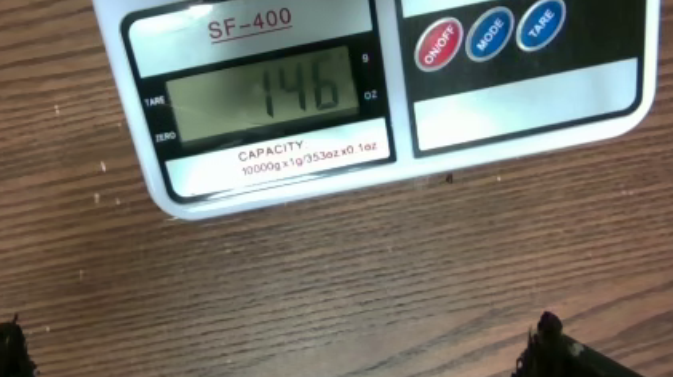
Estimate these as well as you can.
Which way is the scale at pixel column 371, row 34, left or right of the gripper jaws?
right
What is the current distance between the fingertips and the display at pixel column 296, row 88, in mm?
77
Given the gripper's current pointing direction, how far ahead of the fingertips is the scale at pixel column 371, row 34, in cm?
7.4
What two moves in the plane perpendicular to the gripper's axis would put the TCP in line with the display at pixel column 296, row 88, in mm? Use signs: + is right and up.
[4, 29]
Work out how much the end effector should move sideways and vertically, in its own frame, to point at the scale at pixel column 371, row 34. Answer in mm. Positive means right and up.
[24, 43]
